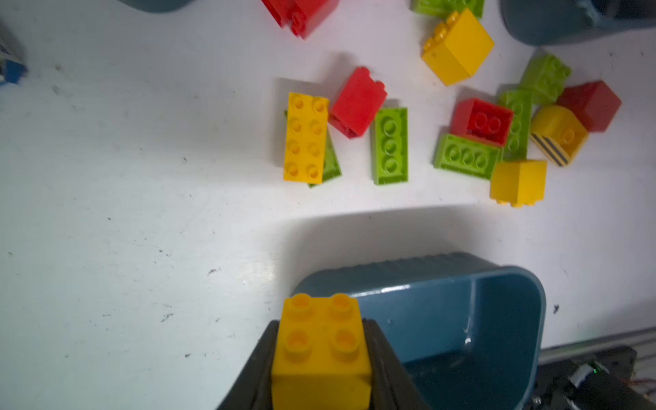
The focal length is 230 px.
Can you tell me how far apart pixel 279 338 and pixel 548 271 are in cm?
37.6

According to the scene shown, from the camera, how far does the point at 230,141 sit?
0.195 meters

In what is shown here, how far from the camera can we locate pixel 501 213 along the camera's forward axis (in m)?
0.264

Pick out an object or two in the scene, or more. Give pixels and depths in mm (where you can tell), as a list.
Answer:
- white table (106, 177): 182 mm
- teal tray (507, 280)
- square yellow brick (321, 351): 74 mm

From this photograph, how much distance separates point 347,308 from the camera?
8.8 centimetres

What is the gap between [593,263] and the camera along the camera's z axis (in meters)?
0.309

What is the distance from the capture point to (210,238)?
0.677ft

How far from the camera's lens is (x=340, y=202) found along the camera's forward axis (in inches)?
8.81

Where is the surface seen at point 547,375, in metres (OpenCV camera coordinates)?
(0.309, 0.223, 0.316)

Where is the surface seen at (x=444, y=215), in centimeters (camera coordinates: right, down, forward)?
(13.1, 1.3, 24.9)

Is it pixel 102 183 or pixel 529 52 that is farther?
pixel 529 52

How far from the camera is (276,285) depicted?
0.743ft

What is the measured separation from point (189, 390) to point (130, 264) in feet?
0.434

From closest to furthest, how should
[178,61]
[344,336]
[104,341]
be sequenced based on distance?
[344,336] < [178,61] < [104,341]

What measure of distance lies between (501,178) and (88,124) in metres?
0.370

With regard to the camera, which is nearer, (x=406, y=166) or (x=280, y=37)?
(x=280, y=37)

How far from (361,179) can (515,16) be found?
0.194 meters

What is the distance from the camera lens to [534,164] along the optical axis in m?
0.222
